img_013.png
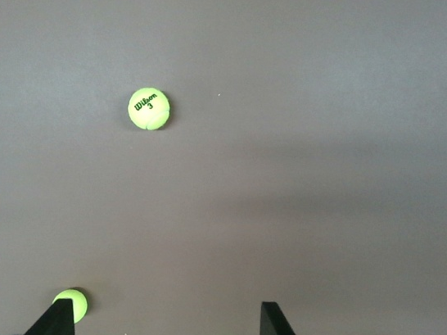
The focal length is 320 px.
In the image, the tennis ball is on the left.
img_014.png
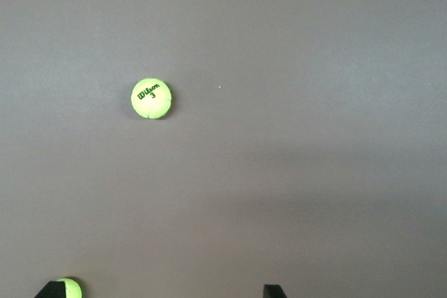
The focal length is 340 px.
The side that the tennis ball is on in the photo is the left.
